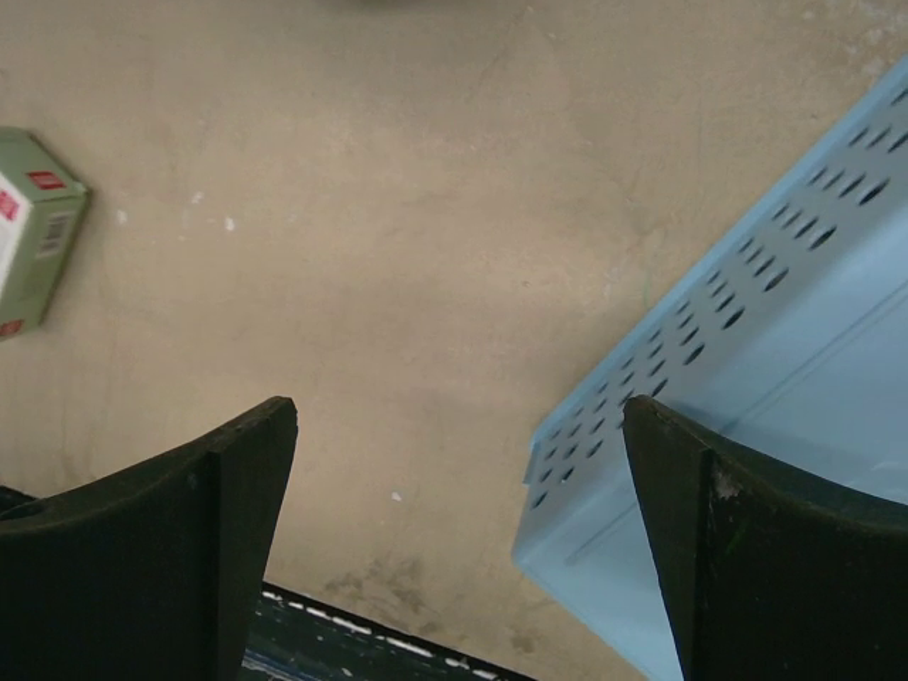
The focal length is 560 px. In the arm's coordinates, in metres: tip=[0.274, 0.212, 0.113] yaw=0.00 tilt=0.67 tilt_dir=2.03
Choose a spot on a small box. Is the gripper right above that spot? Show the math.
Small box: at (43, 199)
Going straight down, the gripper lands at: (540, 318)
Offset right in the picture ≈ -0.246 m
Offset up in the picture ≈ 0.051 m
Picture right, in the arm's axes = (cos(yaw), sin(yaw)) = (cos(0.00), sin(0.00)) = (1.000, 0.000)
Picture up, in the arm's axes = (-sin(yaw), cos(yaw)) = (0.000, 1.000)
Move = offset right * picture right + offset up * picture up = -0.246 * (1.000, 0.000) + 0.051 * (0.000, 1.000) = (-0.246, 0.051) m
New position = tip + move = (0.274, 0.212) + (-0.246, 0.051) = (0.028, 0.263) m
Distance to move = sqrt((-0.246)^2 + 0.051^2) = 0.251 m
Lined up (within 0.02 m)? 0.251 >= 0.02, so no
